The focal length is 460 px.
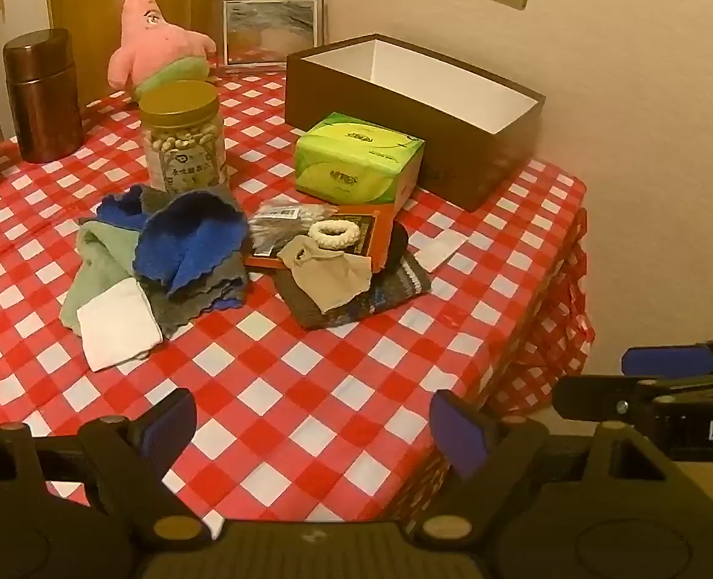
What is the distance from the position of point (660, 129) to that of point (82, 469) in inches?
31.48

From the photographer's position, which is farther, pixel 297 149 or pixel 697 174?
pixel 697 174

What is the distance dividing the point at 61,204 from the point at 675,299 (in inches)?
39.67

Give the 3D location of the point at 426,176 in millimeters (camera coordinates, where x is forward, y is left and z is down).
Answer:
(602, -96, -151)

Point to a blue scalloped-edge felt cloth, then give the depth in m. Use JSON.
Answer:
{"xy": [193, 246], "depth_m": 0.423}

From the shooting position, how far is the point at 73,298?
0.38 m

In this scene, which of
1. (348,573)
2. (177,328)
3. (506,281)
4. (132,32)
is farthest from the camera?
(132,32)

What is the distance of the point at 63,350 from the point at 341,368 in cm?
25.7

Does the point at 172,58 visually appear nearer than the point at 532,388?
Yes

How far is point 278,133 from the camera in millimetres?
677

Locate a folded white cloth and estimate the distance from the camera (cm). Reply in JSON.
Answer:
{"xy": [119, 323], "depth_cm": 37.1}

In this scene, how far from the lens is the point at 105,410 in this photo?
1.071 feet

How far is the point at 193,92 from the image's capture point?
1.524 ft

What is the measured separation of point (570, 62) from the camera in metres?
0.62

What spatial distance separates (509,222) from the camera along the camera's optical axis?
58.8 cm

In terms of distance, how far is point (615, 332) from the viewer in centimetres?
82.5

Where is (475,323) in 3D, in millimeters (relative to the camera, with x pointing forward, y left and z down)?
(453, -120, 34)

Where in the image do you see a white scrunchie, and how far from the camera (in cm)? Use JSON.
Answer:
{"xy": [336, 234], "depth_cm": 47.0}

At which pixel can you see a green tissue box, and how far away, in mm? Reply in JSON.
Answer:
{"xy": [356, 157], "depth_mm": 501}

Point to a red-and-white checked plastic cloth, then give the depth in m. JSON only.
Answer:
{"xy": [301, 388], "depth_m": 0.377}

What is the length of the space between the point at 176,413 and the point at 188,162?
0.42 metres

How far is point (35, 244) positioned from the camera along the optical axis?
0.44 m

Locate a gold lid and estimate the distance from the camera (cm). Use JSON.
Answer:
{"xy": [181, 103], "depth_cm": 44.4}
